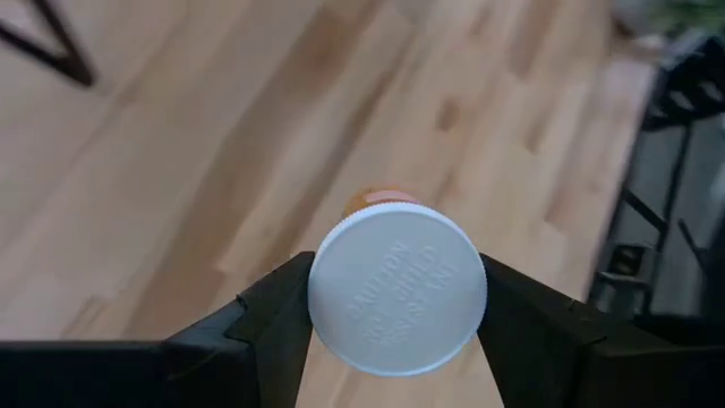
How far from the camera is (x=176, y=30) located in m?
0.270

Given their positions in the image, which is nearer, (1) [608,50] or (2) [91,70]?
(2) [91,70]

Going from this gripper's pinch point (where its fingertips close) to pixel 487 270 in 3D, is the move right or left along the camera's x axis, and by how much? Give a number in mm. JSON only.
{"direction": "right", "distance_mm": 21}

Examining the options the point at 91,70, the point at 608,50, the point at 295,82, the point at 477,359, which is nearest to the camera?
the point at 91,70

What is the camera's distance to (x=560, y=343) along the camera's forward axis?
0.210 ft

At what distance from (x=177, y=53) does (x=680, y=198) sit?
2913mm

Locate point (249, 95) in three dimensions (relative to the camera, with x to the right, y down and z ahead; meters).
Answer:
(-0.091, -0.088, 0.289)

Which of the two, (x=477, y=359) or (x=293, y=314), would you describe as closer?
(x=293, y=314)

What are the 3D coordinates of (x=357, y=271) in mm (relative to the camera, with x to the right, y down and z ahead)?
(-2, 16, 91)

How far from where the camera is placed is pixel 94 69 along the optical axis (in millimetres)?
247

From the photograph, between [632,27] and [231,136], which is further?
[632,27]

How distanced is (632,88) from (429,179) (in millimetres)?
370

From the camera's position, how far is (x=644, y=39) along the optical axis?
523 millimetres

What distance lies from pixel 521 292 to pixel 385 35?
32.2 centimetres

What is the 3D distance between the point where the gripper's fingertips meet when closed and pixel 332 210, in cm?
20.5

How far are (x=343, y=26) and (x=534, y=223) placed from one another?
285mm

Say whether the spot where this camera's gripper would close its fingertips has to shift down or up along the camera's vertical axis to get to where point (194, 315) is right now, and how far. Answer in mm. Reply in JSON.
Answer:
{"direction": "down", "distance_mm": 59}

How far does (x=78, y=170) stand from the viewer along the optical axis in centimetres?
24.0

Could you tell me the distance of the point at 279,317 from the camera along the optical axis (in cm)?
6.9

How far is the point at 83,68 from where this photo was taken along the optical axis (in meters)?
0.243

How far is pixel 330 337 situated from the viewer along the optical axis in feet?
0.302

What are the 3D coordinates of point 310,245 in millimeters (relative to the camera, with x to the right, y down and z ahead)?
(-44, 31, 301)

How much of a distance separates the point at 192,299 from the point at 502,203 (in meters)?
0.306

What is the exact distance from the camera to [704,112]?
0.771 metres

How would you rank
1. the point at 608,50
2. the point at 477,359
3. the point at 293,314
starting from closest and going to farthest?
1. the point at 293,314
2. the point at 477,359
3. the point at 608,50

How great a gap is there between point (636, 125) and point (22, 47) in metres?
0.651

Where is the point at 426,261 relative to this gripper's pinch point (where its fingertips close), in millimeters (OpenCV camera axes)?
(5, -6, -19)
